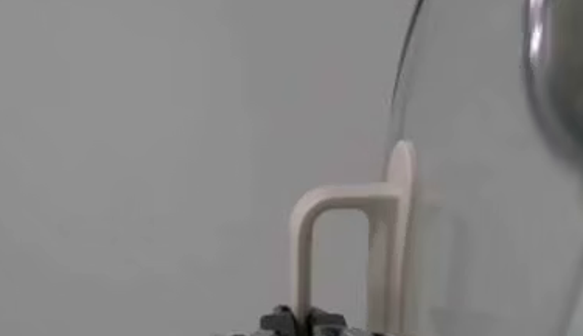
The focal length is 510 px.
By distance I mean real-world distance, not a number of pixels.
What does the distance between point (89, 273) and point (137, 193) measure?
0.125 metres

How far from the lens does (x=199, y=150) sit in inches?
23.37

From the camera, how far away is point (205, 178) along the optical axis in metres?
0.600

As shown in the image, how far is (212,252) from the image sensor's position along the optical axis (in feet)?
2.028

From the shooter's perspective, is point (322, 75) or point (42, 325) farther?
point (42, 325)

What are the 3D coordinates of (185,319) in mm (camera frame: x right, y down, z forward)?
(-135, 193, 636)

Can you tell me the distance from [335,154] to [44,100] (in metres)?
0.348

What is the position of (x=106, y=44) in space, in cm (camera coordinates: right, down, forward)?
(-21.5, -14.2, 59.3)

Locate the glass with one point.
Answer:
(502, 251)

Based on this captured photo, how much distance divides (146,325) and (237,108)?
300mm

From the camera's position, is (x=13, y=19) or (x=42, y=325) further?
(x=42, y=325)

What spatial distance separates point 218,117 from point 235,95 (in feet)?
0.105

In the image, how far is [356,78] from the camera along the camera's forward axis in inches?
23.21

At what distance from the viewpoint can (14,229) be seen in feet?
2.018

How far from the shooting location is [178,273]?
0.624m

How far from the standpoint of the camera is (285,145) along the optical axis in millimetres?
594

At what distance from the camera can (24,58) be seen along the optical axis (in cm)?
59.5
